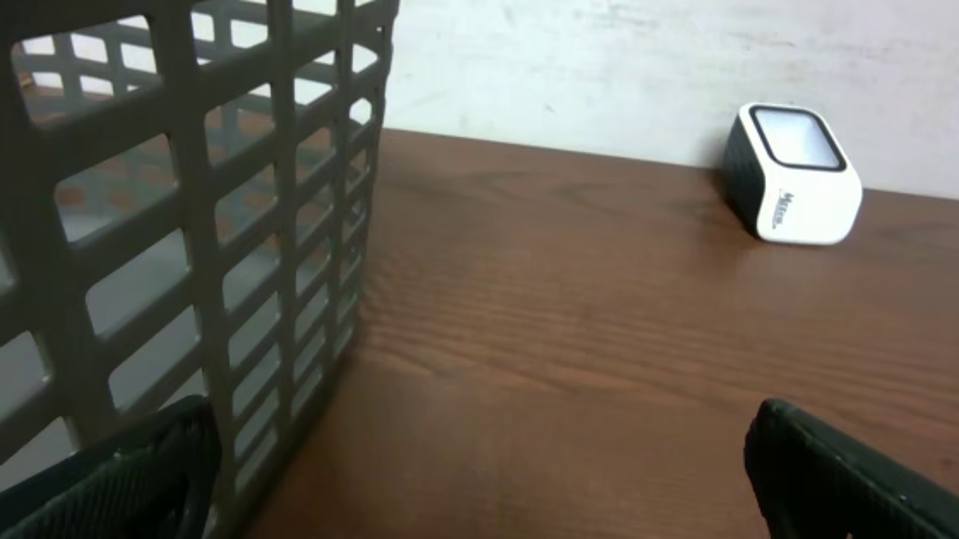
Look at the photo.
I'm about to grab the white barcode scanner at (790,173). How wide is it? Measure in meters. 0.118 meters
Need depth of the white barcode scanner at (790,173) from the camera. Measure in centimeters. 45.5 centimeters
